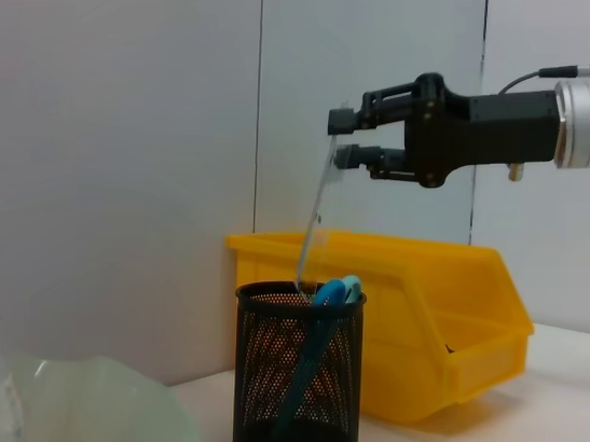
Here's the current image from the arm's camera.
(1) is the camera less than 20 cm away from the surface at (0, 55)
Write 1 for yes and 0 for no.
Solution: 0
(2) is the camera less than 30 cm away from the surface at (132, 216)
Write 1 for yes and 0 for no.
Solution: 0
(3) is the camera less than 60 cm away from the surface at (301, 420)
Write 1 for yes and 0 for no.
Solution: 1
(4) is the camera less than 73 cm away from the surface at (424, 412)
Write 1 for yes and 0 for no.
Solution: 1
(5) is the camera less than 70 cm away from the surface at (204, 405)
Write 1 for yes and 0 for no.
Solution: 1
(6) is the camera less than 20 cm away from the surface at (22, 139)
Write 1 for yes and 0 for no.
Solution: 0
